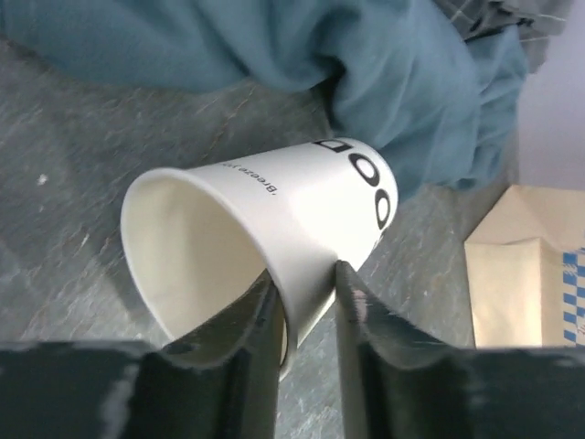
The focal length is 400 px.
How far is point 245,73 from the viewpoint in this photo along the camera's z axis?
0.582 ft

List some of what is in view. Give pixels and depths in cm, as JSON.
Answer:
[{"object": "bunched blue cloth", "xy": [358, 55], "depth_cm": 16.9}, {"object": "white paper cup", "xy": [285, 201], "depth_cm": 12.9}]

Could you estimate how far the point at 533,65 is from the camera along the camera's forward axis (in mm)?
468

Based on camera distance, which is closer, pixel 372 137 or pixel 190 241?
pixel 190 241

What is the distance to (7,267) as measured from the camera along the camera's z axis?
14.3 centimetres

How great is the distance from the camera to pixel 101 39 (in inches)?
5.14

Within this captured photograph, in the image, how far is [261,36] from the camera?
163 millimetres

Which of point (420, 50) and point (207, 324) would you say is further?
point (420, 50)

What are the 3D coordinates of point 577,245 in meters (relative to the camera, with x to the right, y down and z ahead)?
(0.269, 0.025, 0.357)

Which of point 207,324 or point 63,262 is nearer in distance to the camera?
point 207,324

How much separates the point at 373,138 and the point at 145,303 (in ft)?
0.491

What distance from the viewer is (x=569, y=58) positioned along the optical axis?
1.549 ft

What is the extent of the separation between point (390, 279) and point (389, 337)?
0.831ft

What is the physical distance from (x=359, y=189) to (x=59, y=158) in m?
0.115

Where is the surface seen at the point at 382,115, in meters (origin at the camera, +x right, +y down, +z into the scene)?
(0.049, -0.056, 0.212)

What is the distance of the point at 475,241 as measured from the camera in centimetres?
41.7

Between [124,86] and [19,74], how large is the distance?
35mm

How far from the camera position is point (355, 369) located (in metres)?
0.085
